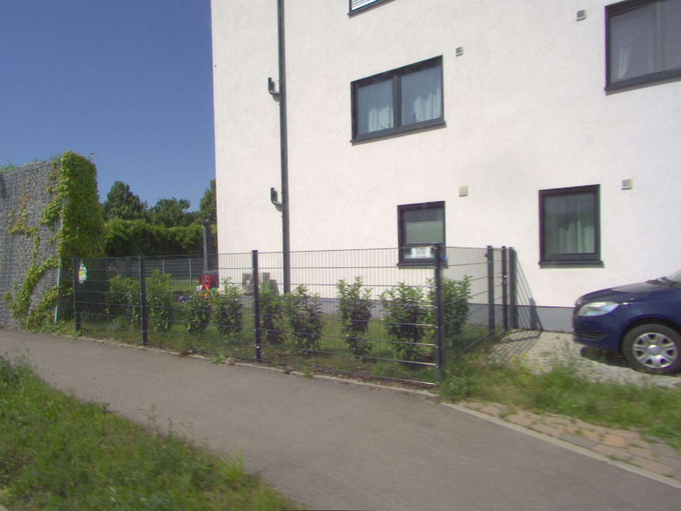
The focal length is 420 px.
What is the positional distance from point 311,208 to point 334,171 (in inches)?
42.3

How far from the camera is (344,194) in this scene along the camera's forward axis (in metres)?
9.93

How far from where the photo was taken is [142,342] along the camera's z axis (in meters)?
6.97

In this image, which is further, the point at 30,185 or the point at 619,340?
the point at 30,185

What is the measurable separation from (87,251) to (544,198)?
9.49 m

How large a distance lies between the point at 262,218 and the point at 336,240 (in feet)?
8.11

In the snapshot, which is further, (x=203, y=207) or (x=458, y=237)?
(x=203, y=207)

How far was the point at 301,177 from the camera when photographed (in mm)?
10636

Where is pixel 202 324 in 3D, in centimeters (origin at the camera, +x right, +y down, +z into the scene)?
(-229, 109, 682)

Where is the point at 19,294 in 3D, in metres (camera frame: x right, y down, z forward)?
(-7.36, 0.84, 9.26)

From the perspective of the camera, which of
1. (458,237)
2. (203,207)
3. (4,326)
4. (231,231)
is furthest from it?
(203,207)

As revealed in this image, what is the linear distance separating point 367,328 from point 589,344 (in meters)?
2.81

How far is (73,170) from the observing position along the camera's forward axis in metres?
8.88

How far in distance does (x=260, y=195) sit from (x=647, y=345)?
353 inches

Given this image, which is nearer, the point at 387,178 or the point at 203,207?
the point at 387,178

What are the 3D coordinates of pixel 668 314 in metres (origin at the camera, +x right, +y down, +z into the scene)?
(3.67, 0.64, 4.82)

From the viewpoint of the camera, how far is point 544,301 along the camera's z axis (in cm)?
774

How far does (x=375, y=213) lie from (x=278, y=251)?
2985 millimetres

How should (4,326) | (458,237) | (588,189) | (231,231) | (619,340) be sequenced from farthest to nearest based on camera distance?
(231,231)
(4,326)
(458,237)
(588,189)
(619,340)

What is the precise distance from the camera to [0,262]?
10038 millimetres

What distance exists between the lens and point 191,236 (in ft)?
108

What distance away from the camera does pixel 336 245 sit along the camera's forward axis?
10.1 meters

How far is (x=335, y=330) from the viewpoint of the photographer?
306 inches
